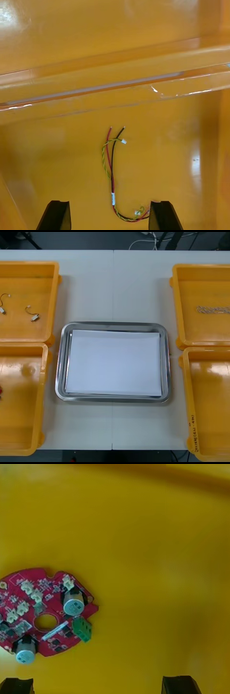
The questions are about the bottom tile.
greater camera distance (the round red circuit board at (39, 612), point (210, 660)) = point (210, 660)
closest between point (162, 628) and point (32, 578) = point (32, 578)
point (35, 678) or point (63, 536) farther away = point (35, 678)
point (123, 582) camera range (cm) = 24.1
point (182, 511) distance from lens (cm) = 22.0
